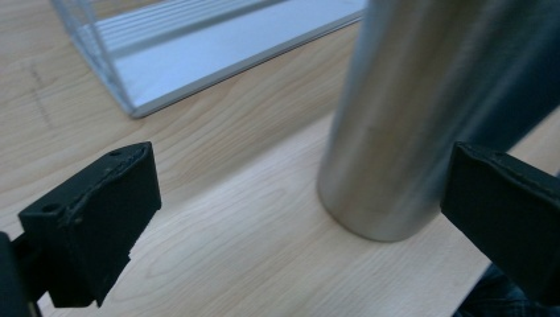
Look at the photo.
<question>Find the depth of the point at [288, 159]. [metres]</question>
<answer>0.234 metres.</answer>
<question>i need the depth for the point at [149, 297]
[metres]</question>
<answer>0.169 metres.</answer>
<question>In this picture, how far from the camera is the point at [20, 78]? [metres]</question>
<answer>0.272 metres.</answer>
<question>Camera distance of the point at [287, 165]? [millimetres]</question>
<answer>230 millimetres.</answer>
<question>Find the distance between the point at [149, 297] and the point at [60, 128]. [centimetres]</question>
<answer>16.7 centimetres.</answer>
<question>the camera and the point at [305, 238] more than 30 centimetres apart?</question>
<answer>No.</answer>
